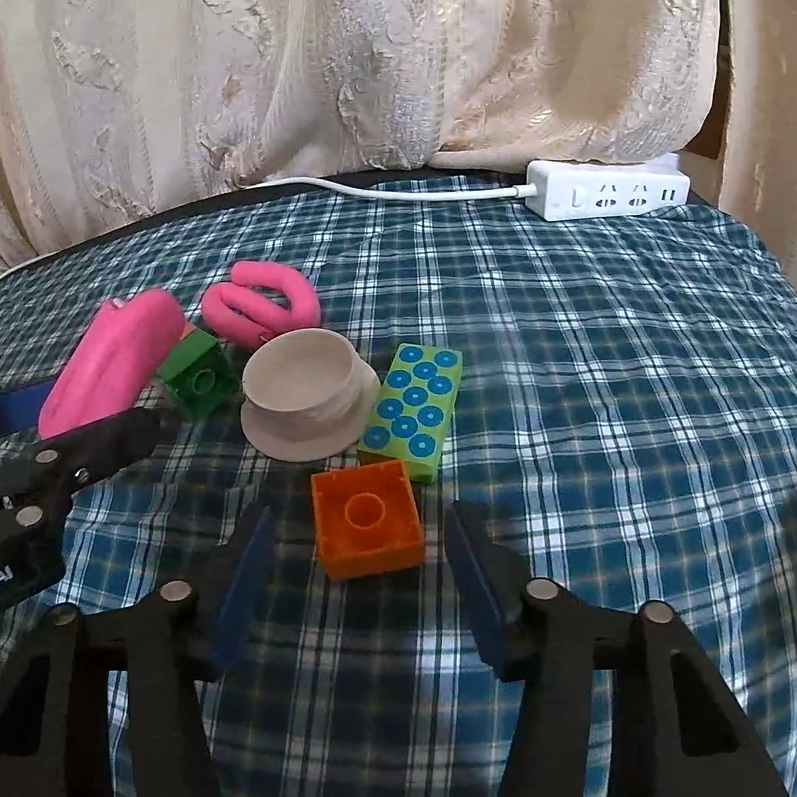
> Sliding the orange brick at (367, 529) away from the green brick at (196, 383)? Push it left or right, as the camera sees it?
Right.
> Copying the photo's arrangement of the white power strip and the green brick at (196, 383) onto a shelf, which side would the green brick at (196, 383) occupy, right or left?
Left.
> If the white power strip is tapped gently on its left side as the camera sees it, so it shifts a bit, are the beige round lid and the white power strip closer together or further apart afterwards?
Further apart.
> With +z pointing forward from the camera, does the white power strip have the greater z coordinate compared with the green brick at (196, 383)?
Yes.
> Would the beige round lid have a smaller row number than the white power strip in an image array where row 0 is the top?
No.
